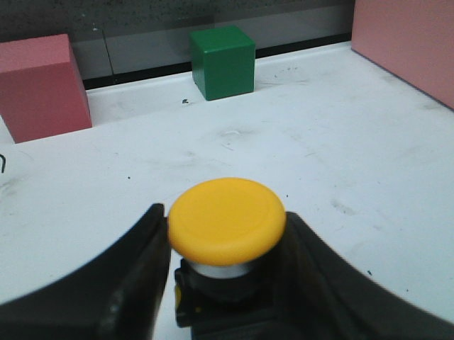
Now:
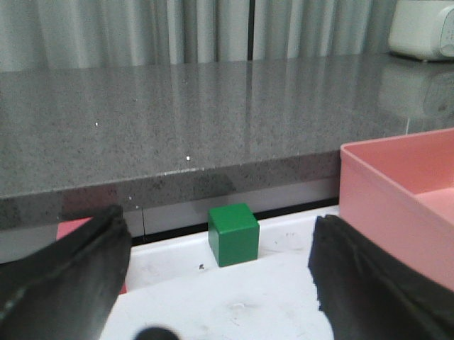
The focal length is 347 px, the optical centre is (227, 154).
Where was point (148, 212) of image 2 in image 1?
[112, 42]
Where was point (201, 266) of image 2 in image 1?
[185, 101]
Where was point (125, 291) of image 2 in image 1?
[90, 126]
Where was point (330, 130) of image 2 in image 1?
out of view
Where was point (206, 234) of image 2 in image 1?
[190, 73]
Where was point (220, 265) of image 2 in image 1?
[207, 99]
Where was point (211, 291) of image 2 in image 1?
[197, 122]
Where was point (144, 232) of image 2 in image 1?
[112, 71]
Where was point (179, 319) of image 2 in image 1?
[158, 148]
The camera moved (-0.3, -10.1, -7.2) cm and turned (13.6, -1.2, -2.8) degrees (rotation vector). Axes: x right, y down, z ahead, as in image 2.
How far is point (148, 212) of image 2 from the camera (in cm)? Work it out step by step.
Same point in image 1: (112, 42)
Lens distortion: small
Without the rotation = (112, 42) rotated by (-13.6, 1.2, 2.8) degrees = (129, 123)
Parallax in y = 123 - 212 = -89 px
Pixels from centre = 123 - 154 = -31 px
Depth = (focal length * move down - pixels from centre * move ahead) / parallax = (347 * (-10.1) - (-31) * (-7.2)) / (-89) = (-3504.7 - 223.2) / (-89) = -3727.9 / (-89) = 41.9 cm
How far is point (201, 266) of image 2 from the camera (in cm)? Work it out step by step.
Same point in image 1: (185, 101)
Lens distortion: small
Without the rotation = (185, 101) rotated by (-13.6, 1.2, 2.8) degrees = (193, 182)
Parallax in y = 182 - 266 = -84 px
Pixels from centre = 182 - 154 = 28 px
Depth = (focal length * move down - pixels from centre * move ahead) / parallax = (347 * (-10.1) - 28 * (-7.2)) / (-84) = (-3504.7 - (-201.6)) / (-84) = -3303.1 / (-84) = 39.3 cm
